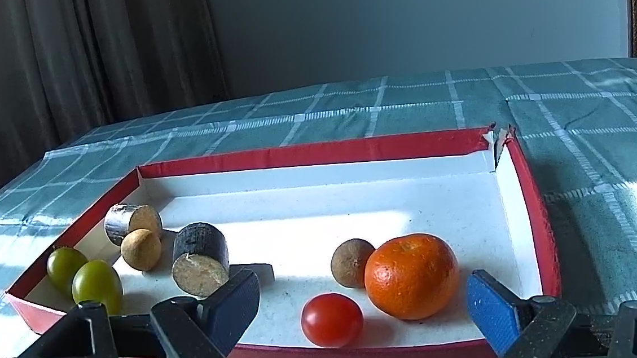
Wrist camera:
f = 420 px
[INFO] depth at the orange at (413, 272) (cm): 18
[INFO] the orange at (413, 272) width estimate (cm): 4
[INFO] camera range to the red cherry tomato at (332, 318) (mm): 179
